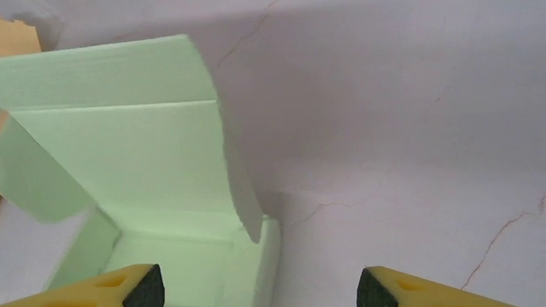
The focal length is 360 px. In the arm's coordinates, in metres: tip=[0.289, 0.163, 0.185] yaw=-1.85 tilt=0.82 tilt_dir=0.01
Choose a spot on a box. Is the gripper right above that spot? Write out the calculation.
Box: pixel (131, 139)
Spot straight below the gripper: (331, 275)
Error right in the image ≈ -0.100 m
Error up in the image ≈ 0.075 m
Image right, in the arm's axes = (cos(yaw), sin(yaw)) = (cos(-1.85), sin(-1.85)) = (-0.276, -0.961)
Image up, in the arm's axes = (-sin(yaw), cos(yaw)) = (0.961, -0.276)
Move = error right · image right + error up · image up = -0.100 · (-0.276, -0.961) + 0.075 · (0.961, -0.276) = (0.100, 0.075) m
New position = tip + move = (0.289, 0.163) + (0.100, 0.075) = (0.389, 0.238) m
Length of the move = √(0.100² + 0.075²) = 0.125 m
Lined up (within 0.02 m)? 0.125 ≥ 0.02, so no
